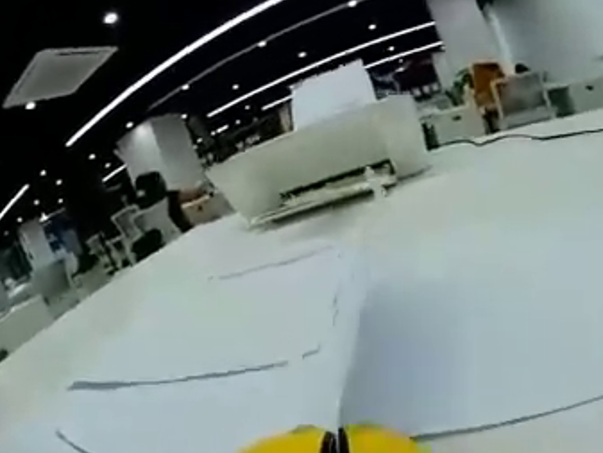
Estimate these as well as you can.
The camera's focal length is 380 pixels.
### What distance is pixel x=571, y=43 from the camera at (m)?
Approximately 3.08 metres.

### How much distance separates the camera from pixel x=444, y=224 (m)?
That's 0.35 metres.

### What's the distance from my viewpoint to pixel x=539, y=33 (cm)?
Around 386 centimetres.

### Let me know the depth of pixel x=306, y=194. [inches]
Roughly 30 inches.

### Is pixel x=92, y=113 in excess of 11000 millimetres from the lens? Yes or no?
no

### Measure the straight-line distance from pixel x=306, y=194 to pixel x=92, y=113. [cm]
523 centimetres

